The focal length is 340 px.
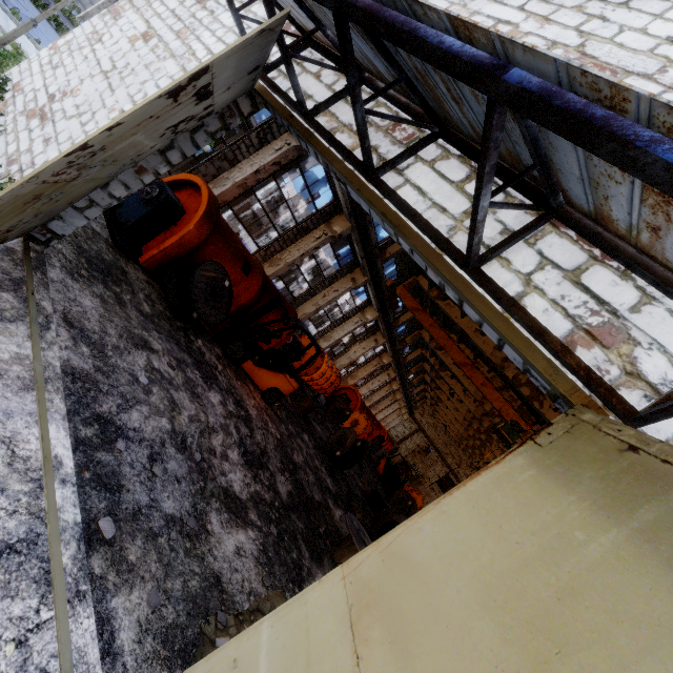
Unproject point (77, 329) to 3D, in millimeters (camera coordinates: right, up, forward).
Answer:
(-3515, 93, 4562)

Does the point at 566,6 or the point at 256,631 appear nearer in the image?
the point at 256,631

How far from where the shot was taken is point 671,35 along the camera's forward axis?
325cm

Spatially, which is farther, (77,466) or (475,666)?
(77,466)

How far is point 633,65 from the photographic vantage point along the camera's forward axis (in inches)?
126

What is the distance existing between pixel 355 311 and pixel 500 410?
10800 millimetres

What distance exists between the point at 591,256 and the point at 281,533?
6.48 meters

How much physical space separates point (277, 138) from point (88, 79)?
6.36 m

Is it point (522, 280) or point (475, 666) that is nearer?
point (475, 666)

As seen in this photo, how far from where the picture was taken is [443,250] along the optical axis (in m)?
2.87

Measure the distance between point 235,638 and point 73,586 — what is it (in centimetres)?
159

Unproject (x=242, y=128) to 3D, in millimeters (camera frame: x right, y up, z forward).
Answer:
(-10436, 23029, 37312)

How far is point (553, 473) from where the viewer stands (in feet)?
5.97

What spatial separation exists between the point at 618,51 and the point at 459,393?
32.0 m

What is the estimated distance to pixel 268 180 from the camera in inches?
548

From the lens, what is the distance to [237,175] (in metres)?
11.6

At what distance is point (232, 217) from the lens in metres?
35.2

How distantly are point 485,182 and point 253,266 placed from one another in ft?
30.5

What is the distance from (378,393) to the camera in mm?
39406

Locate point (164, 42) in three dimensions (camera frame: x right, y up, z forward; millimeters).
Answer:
(-3185, 5445, 6234)

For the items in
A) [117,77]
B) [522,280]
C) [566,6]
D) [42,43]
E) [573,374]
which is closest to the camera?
[573,374]

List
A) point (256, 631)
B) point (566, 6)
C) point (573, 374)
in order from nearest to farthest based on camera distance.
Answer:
point (256, 631) → point (573, 374) → point (566, 6)

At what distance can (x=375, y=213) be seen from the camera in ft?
11.4
